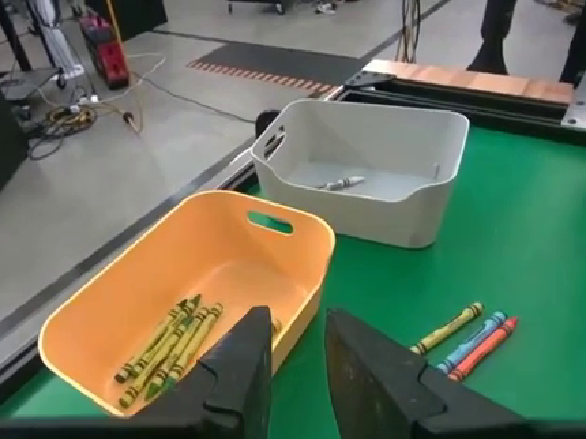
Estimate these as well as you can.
### How much further along its pointing direction must the tool tip go to reach the level of the orange tray located at (x=187, y=307)? A rough figure will do.
253 mm

### State the lateral offset of the orange tray located at (x=187, y=307) with respect to the gripper tips. A rough figure will do.
Left 74 mm

